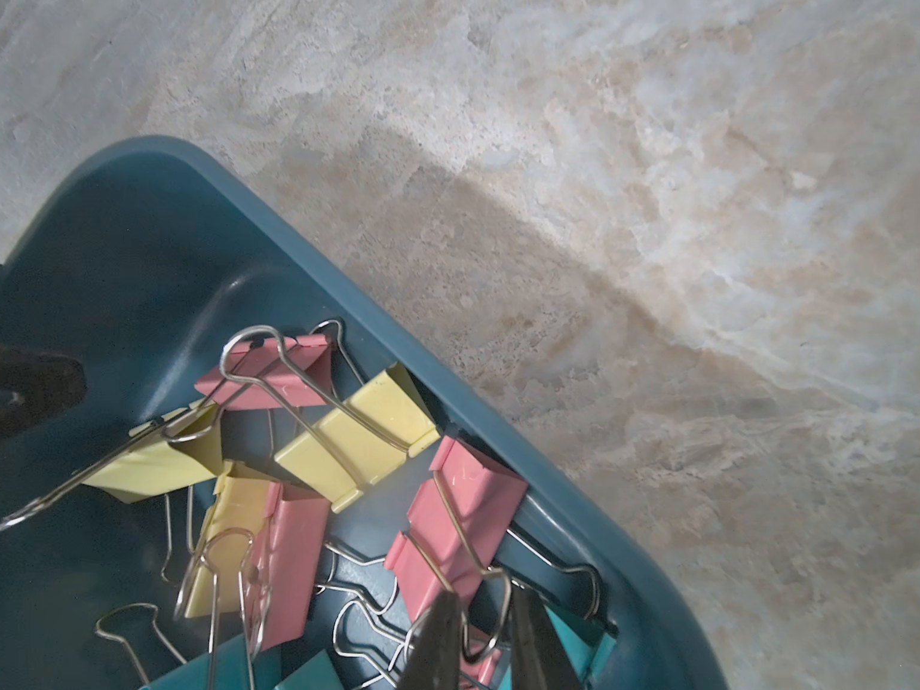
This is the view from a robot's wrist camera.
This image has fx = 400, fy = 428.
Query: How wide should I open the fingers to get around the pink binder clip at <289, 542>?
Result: approximately 2.1 cm
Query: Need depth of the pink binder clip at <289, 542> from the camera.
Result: approximately 14.9 cm
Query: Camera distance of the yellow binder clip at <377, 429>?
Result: approximately 14.4 cm
